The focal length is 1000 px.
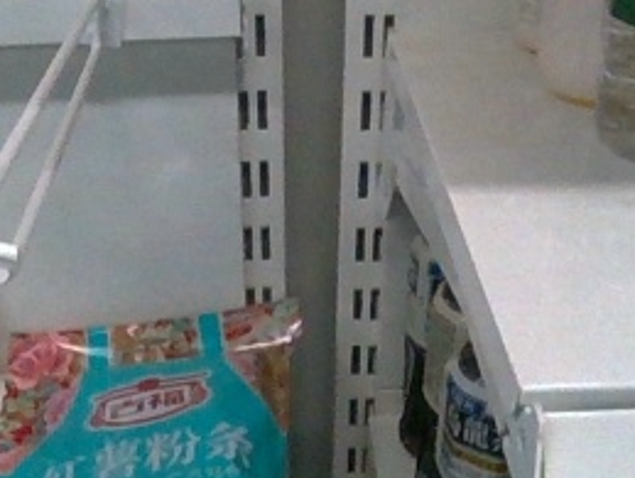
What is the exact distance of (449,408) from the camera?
0.520 metres

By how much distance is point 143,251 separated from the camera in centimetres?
66.3

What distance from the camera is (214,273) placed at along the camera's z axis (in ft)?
2.227

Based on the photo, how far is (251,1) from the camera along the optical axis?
0.591 metres

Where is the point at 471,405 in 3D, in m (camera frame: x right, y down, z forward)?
(0.078, 0.085, 0.503)

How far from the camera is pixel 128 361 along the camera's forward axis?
649 mm

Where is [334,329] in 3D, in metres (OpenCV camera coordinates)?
(0.011, 0.067, 0.725)

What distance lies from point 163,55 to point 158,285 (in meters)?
0.168

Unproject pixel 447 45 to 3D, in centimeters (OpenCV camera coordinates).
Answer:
(7.4, -11.2, 57.0)

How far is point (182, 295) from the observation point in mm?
684

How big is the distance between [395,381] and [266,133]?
0.226m

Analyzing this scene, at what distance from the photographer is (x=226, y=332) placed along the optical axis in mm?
665

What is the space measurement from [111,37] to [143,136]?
0.271 feet

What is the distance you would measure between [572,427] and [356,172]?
0.373m

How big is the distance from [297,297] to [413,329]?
0.294 feet

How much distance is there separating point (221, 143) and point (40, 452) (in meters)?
0.222

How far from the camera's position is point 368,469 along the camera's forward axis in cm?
73.6

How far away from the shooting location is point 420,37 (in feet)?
1.916
